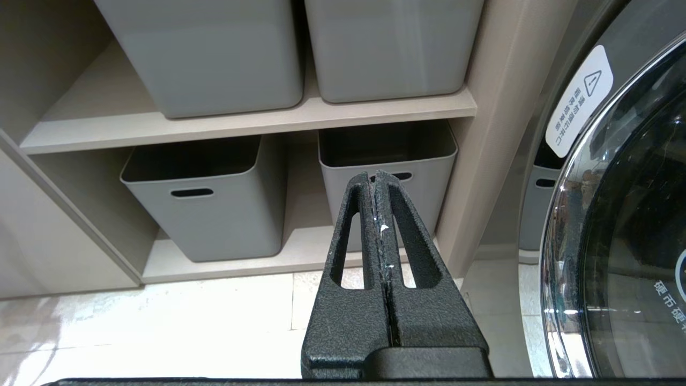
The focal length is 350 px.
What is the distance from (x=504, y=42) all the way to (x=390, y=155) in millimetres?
477

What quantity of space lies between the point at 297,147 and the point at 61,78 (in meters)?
0.608

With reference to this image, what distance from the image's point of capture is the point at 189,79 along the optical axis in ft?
1.630

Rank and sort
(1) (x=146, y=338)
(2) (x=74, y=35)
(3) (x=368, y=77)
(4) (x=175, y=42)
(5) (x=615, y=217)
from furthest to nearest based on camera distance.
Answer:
(1) (x=146, y=338)
(2) (x=74, y=35)
(3) (x=368, y=77)
(4) (x=175, y=42)
(5) (x=615, y=217)

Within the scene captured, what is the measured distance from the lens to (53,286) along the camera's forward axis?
0.795 m

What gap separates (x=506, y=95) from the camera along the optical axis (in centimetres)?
46.5

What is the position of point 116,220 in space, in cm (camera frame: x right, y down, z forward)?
(-48.4, 6.2, 73.7)

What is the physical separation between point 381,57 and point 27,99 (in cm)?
56.2

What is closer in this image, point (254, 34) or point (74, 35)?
point (254, 34)

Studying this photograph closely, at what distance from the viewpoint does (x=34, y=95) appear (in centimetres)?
56.5

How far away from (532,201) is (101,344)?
0.890 metres

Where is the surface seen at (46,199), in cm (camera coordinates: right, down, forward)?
(-50.5, 1.4, 58.8)

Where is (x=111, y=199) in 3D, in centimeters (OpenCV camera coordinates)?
(-48.8, 1.8, 73.0)

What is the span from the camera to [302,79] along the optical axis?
54.5 cm

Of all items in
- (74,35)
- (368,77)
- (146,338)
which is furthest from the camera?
(146,338)

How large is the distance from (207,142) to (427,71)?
597 millimetres

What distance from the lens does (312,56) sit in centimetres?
62.9

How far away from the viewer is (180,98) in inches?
20.44

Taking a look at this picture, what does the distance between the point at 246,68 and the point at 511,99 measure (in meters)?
0.369

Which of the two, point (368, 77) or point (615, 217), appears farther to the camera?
point (368, 77)

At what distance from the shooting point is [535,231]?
396mm

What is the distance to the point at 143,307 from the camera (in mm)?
806

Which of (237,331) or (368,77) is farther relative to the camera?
(237,331)
